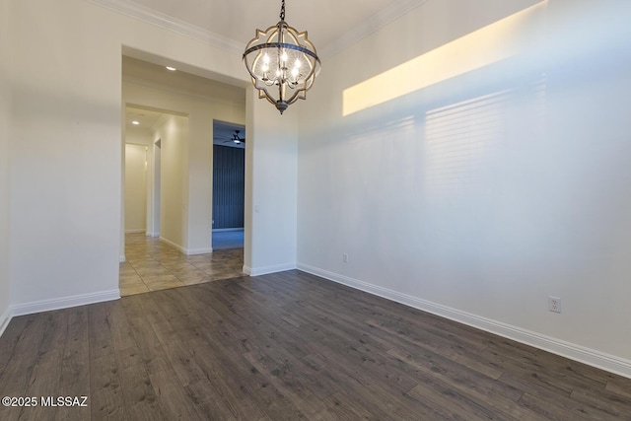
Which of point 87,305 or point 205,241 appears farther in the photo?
point 205,241

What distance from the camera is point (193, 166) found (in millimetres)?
6363

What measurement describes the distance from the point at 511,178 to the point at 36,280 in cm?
488

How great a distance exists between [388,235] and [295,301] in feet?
4.75

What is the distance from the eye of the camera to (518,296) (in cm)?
249

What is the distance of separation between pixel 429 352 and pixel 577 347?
3.72ft

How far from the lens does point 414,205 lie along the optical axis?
3.27 meters

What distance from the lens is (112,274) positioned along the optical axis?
3.36 m

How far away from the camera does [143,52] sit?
357cm

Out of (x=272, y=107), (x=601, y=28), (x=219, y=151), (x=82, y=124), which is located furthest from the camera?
(x=219, y=151)

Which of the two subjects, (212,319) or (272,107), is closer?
(212,319)

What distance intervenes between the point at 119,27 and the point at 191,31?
0.85 meters

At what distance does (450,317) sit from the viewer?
295 cm

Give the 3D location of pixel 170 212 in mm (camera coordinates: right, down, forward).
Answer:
(-3918, 53, 7480)

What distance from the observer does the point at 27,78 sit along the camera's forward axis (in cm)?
288

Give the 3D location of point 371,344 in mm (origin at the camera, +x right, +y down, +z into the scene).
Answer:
(485, 1167, 2416)

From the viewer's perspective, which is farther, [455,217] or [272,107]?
[272,107]

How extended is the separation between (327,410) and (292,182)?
12.5 ft

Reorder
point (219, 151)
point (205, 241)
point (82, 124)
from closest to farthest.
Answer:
1. point (82, 124)
2. point (205, 241)
3. point (219, 151)

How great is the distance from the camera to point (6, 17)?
2707 mm

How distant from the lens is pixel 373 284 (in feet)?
12.4

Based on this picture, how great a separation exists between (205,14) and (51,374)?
3999 millimetres

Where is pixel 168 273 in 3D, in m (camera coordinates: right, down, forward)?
(-2.44, 1.05, 4.61)
